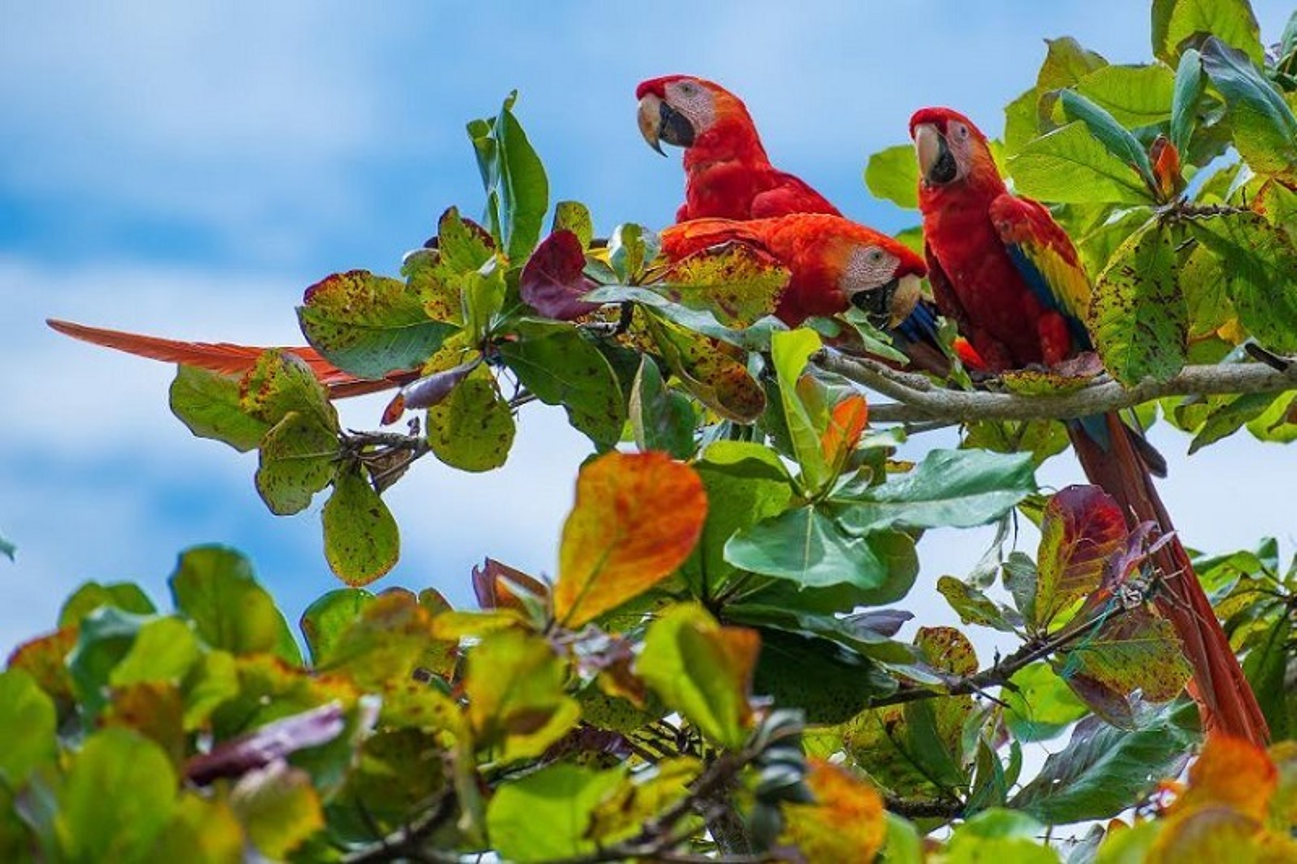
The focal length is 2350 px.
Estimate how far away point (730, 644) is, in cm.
213.6
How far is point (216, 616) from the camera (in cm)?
218.7
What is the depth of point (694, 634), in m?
2.13
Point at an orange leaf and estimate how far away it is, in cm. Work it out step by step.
Location: (626, 532)
Opposite edges: (560, 621), (676, 462)
Size in the image = √((676 - 560)² + (621 - 462)²) = 197 px
Physical size ≈ 18.7 cm
Depth = focal length · physical size / size in the image = 2350 · 18.7 / 197 = 223.1 cm
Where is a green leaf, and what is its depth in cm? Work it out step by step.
Location: (945, 493)
Opposite edges: (842, 517), (1031, 472)
Size in the image = √((1031 - 842)² + (517 - 472)²) = 194 px
Physical size ≈ 23.1 cm
Depth = focal length · physical size / size in the image = 2350 · 23.1 / 194 = 279.8 cm
